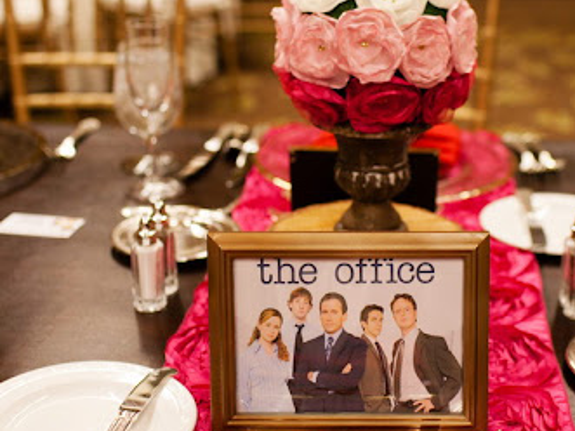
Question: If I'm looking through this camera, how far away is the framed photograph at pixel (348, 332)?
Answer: 114.5 centimeters.

